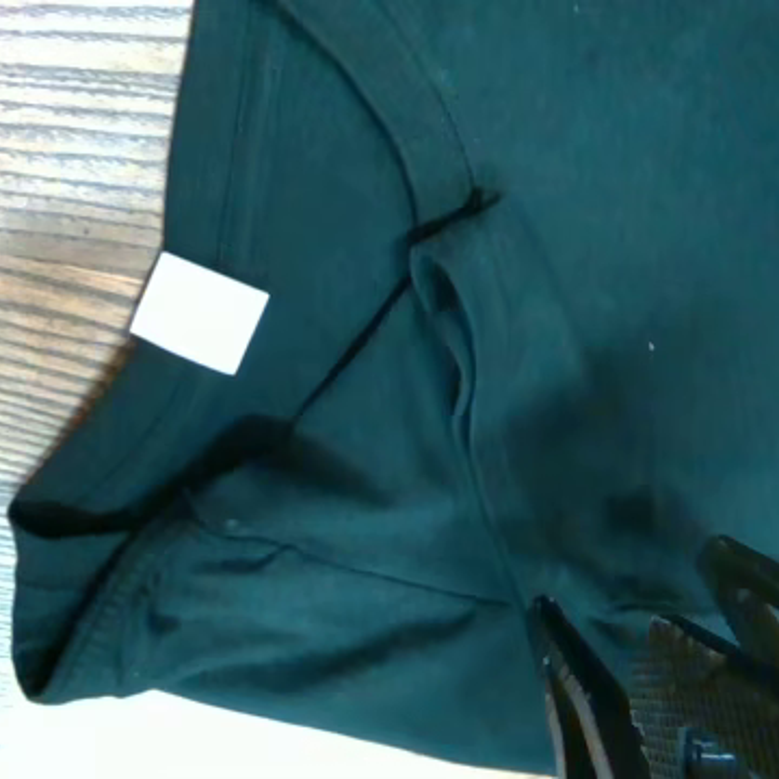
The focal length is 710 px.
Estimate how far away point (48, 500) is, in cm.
22.9
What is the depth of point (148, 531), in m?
0.231
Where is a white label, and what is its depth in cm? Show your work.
Location: (200, 310)
Edges: (145, 292), (251, 336)
Size in pixels = √((251 - 145)² + (336 - 292)²) = 115 px
Actual size ≈ 3.5 cm
Depth = focal length · actual size / size in pixels = 710 · 3.5 / 115 = 21.6 cm
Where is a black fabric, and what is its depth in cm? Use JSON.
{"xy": [641, 355], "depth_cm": 23.5}
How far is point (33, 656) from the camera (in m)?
0.236
